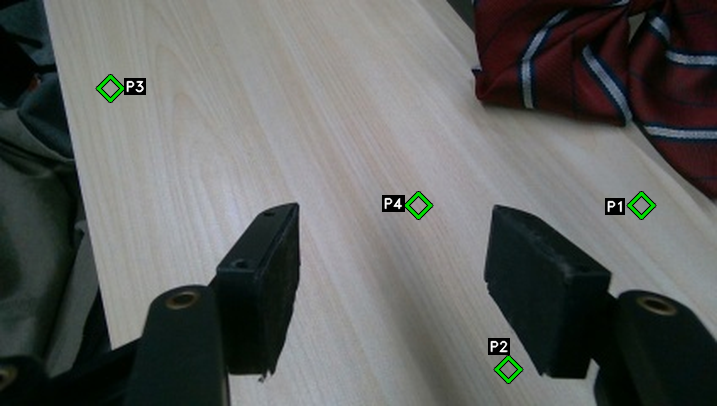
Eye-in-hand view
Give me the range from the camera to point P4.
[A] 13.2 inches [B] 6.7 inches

[B] 6.7 inches

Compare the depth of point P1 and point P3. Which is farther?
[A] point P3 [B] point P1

[A] point P3

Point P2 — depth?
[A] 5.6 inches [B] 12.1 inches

[A] 5.6 inches

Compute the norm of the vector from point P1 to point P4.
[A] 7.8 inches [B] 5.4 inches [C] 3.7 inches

[C] 3.7 inches

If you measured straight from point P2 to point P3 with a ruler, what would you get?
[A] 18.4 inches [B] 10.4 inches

[B] 10.4 inches

